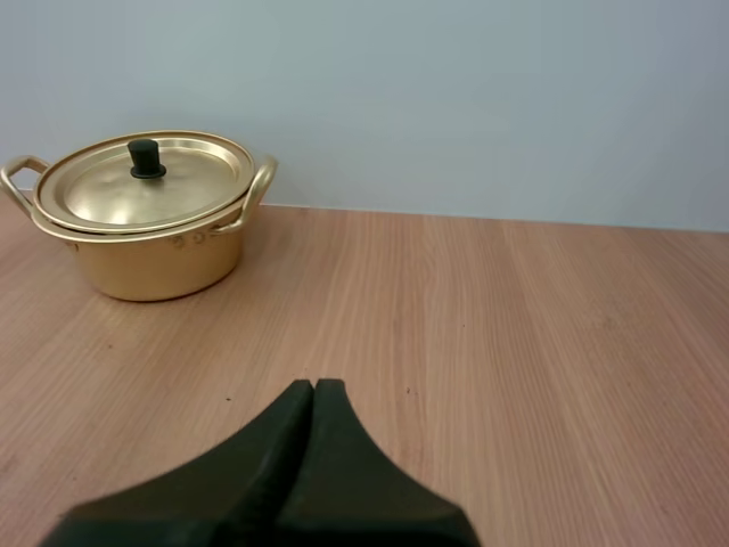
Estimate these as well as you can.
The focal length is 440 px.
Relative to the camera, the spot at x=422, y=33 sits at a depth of 38.5 cm.
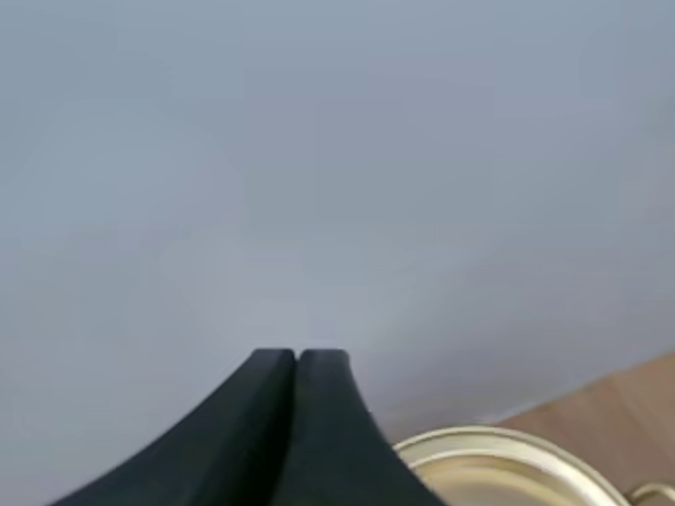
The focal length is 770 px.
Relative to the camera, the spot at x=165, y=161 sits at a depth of 22.7 cm.
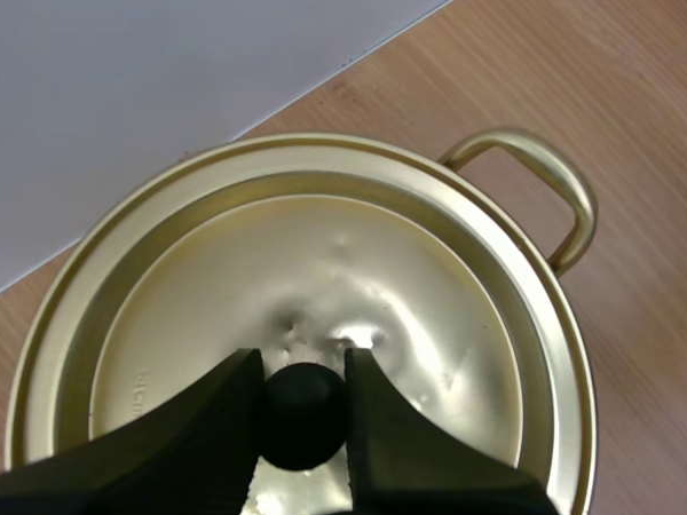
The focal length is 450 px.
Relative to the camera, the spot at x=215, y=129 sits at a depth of 22.6 cm.
